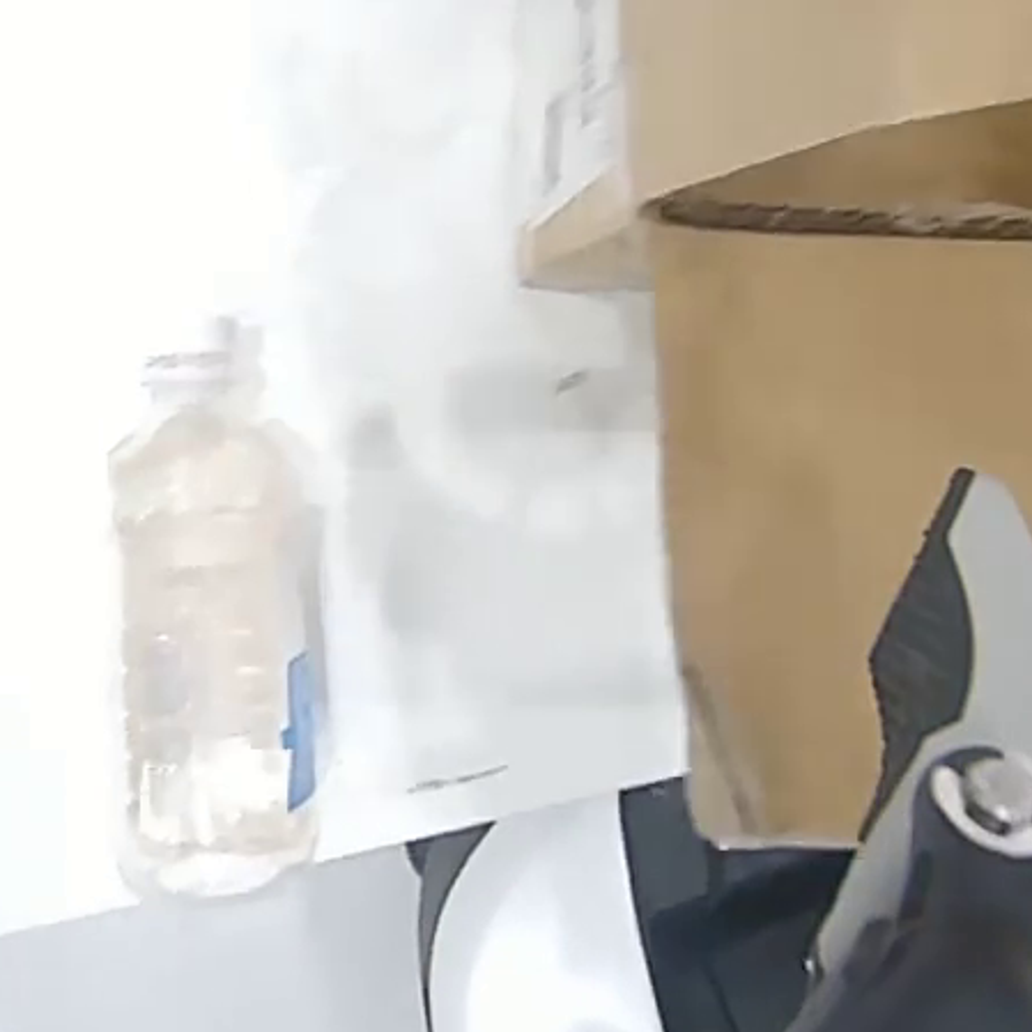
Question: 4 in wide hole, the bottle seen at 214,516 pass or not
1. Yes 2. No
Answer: 1

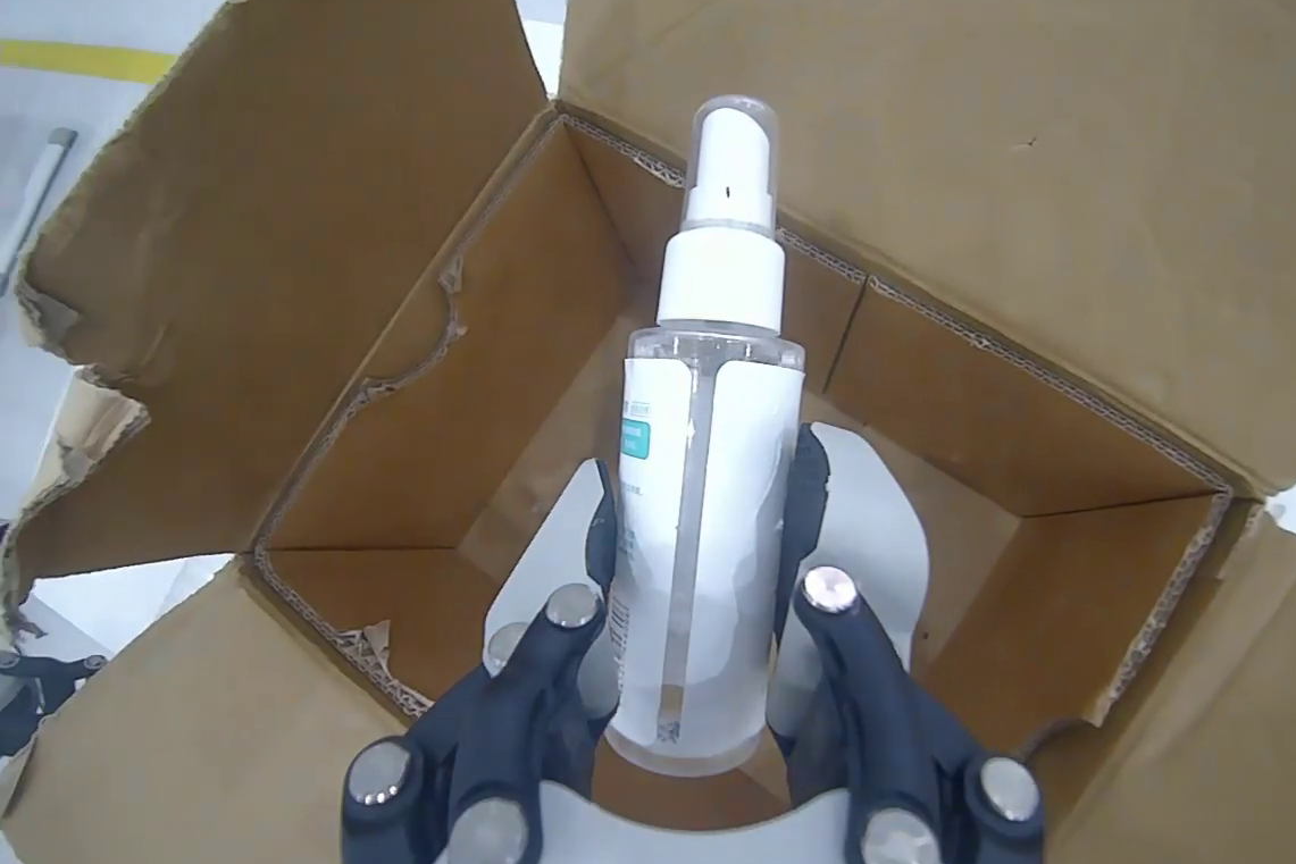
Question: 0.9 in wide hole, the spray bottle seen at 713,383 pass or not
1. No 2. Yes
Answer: 1

